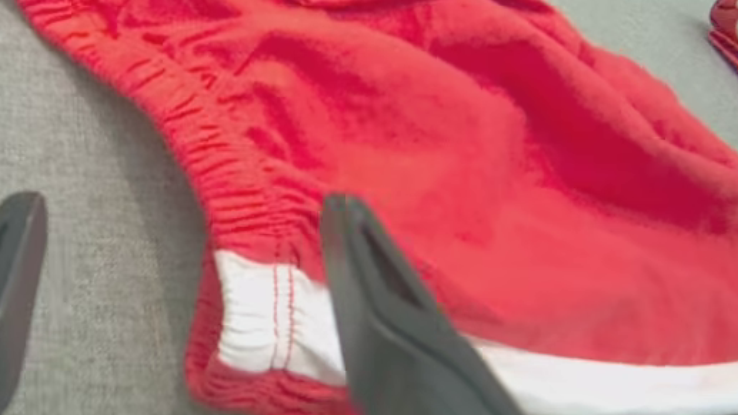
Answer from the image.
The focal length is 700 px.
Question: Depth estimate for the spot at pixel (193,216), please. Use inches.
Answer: 6.9

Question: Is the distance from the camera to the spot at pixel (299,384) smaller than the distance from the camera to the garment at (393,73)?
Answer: Yes.

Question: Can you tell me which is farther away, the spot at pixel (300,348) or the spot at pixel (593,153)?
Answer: spot at pixel (593,153)

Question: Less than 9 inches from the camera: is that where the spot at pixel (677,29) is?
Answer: No.

